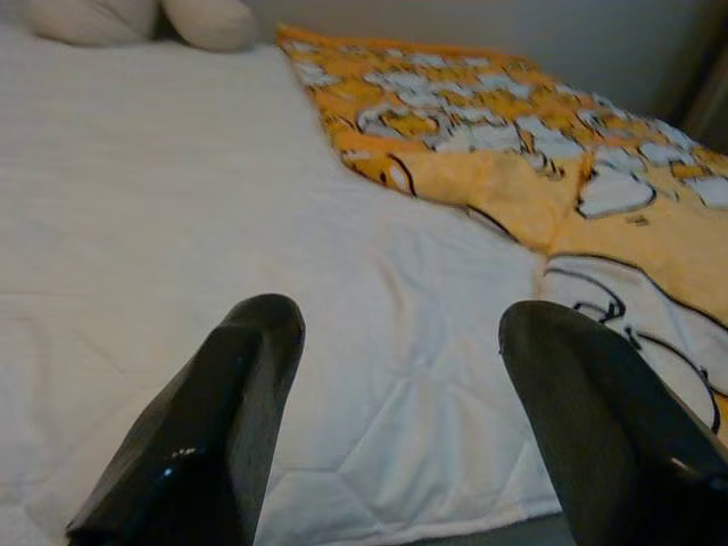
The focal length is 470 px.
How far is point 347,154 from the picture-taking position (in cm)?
65.0

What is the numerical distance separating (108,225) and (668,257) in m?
0.561

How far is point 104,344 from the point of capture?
341mm

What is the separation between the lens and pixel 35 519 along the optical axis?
0.267 metres

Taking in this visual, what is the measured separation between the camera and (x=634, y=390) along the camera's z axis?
0.213 feet

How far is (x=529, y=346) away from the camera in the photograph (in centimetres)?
9.4

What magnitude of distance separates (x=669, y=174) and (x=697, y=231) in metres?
0.305

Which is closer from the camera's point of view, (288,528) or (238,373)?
(238,373)

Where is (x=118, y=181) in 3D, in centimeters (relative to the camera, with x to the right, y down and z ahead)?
(-28.7, -10.5, 53.0)

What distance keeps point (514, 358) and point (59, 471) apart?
299 mm

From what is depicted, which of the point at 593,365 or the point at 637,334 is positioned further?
the point at 637,334

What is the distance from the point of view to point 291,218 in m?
0.515

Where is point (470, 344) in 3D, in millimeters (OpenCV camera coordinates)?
(86, 61, 397)

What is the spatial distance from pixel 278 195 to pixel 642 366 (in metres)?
0.519

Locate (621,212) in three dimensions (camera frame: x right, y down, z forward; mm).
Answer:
(287, -69, 528)

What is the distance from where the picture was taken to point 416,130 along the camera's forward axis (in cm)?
76.5

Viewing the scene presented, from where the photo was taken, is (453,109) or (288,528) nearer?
(288,528)

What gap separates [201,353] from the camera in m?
0.073

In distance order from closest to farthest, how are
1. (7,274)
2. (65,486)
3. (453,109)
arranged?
(65,486) → (7,274) → (453,109)

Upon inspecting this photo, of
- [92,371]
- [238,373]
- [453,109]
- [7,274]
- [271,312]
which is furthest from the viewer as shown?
[453,109]

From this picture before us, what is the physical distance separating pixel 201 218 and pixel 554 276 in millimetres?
367

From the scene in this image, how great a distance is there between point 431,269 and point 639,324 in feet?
0.638

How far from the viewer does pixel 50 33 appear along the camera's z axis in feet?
3.054
